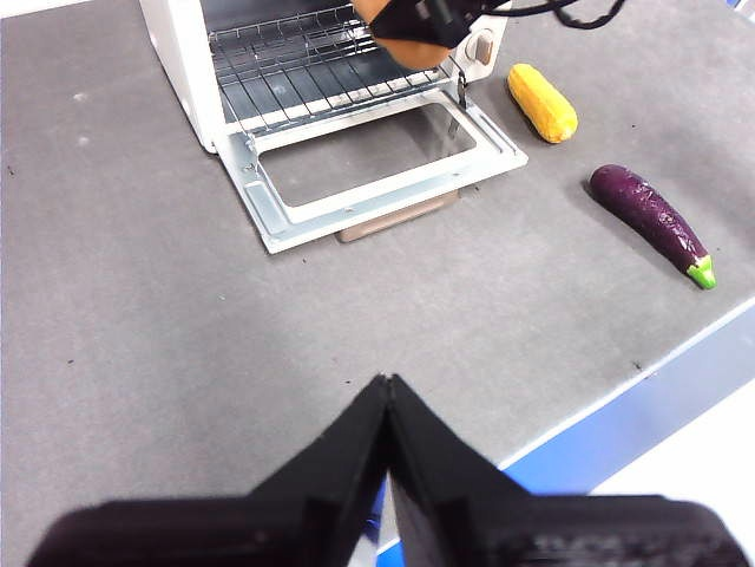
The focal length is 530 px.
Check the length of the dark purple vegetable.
15.3 centimetres
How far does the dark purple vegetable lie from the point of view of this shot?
57.3 centimetres
